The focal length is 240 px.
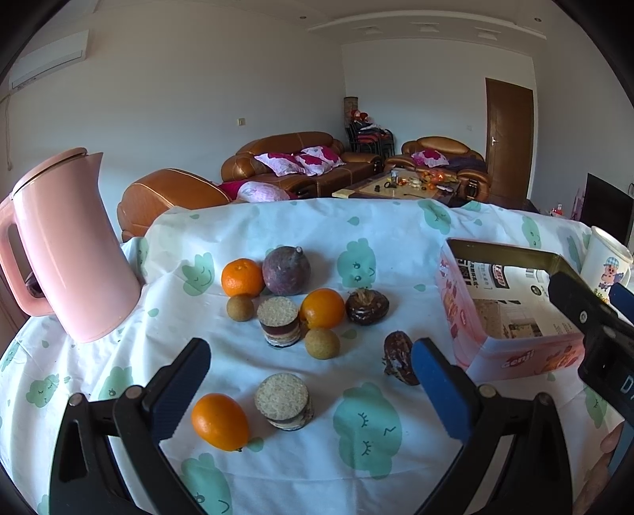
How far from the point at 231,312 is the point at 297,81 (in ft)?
12.56

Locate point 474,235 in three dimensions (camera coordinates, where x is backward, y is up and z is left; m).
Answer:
(-0.256, 0.045, -0.209)

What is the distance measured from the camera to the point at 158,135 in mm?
1665

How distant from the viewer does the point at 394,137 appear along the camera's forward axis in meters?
3.73

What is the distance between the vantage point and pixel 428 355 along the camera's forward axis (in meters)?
0.09

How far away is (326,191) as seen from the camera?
2.35m

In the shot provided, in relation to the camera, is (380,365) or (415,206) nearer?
(380,365)

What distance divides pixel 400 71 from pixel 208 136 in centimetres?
352.0

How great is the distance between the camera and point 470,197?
8.664ft

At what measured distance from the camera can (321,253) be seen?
0.28 meters

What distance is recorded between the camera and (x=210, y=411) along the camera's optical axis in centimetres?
11.9

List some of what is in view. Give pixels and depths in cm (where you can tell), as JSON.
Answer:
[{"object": "purple passion fruit", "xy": [285, 270], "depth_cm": 23.2}, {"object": "pink kettle", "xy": [67, 246]}, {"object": "cloth-covered table", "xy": [277, 221], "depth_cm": 29.5}]

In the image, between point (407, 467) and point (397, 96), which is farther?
point (397, 96)

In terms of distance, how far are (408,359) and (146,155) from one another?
2.43 metres

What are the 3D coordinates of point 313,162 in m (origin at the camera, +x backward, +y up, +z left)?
(-2.555, 1.234, -0.034)

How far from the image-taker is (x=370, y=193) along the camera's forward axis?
162.1 cm

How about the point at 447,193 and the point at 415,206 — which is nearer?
the point at 415,206

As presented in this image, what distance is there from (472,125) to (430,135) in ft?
2.67
